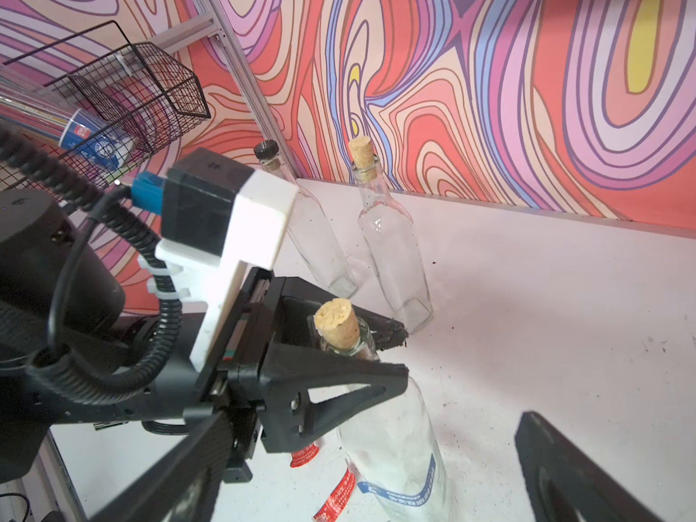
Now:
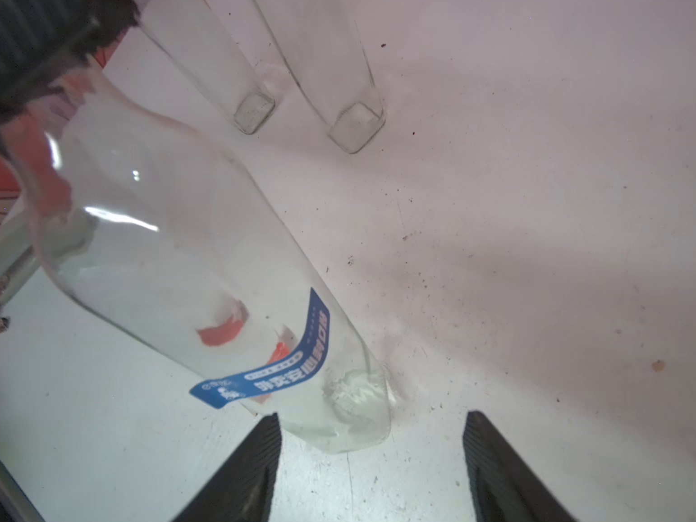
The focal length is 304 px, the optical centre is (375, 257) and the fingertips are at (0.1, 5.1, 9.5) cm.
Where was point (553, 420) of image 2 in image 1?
out of view
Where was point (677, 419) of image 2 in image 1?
out of view
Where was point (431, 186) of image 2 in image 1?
[464, 369]
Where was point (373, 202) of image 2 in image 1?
[423, 373]
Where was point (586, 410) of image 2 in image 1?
out of view
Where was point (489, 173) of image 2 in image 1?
[504, 367]
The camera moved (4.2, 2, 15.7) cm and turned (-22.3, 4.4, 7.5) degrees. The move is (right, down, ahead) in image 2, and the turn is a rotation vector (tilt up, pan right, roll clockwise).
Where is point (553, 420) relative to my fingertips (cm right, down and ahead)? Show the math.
Same point in image 1: out of view, so can't triangulate
Estimated depth: about 20.2 cm
Right of the camera: about 11.9 cm
Down from the camera: about 10.2 cm
From the fingertips = (right, down, depth) - fingertips = (11.9, 10.2, 20.2) - (0.1, 5.1, 9.5) = (11.8, 5.1, 10.7) cm
Between the fingers? no
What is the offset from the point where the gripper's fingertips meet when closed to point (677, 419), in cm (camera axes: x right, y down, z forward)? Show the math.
Same point in image 1: out of view, so can't triangulate
Estimated depth: about 18.5 cm
Right of the camera: about 18.5 cm
Down from the camera: about 9.2 cm
From the fingertips = (right, down, depth) - fingertips = (18.5, 9.2, 18.5) - (0.1, 5.1, 9.5) = (18.4, 4.1, 9.0) cm
Between the fingers? no
